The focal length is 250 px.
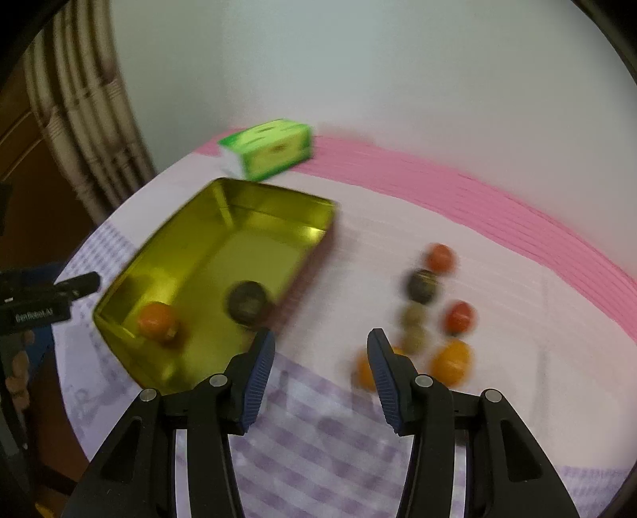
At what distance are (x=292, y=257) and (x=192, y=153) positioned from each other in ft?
1.42

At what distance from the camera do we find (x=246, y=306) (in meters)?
0.20

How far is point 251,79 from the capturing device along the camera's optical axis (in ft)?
1.36

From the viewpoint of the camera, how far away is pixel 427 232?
0.28m

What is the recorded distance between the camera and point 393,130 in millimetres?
378

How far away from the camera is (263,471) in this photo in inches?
5.33

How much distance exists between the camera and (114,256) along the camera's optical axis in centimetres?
28.2

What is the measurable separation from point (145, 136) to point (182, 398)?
1.22 metres

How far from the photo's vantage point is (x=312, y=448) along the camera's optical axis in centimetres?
14.8

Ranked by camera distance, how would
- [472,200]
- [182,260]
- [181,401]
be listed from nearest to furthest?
[181,401]
[182,260]
[472,200]

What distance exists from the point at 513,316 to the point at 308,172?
351mm

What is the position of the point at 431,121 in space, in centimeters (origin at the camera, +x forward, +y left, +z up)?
(32.6, -19.0, 24.9)

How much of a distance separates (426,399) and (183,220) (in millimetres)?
295

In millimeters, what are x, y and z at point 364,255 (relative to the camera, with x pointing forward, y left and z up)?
(258, -49, 15)

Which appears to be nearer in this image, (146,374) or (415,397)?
(415,397)

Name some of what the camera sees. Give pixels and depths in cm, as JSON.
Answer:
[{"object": "gold tray", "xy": [279, 207], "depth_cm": 28.4}]

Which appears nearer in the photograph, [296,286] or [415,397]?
[415,397]

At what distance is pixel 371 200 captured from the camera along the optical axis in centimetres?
31.7
